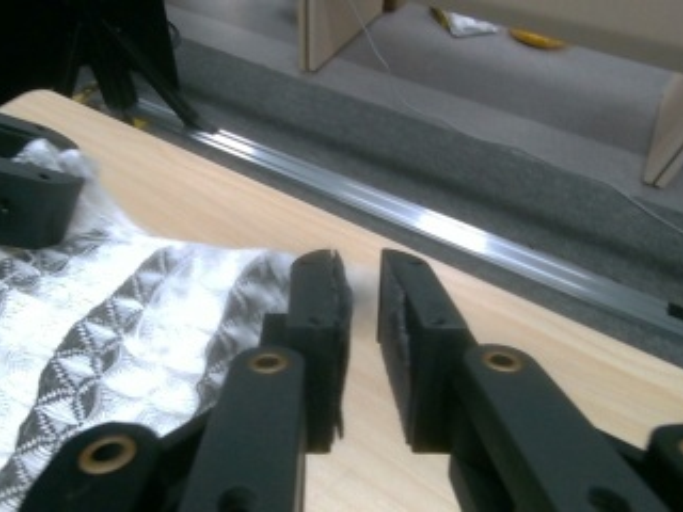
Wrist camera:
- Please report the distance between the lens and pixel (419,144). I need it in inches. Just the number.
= 57.6
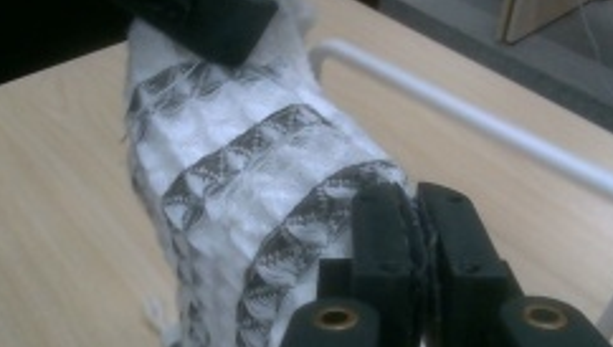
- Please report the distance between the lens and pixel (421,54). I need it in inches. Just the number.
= 23.3
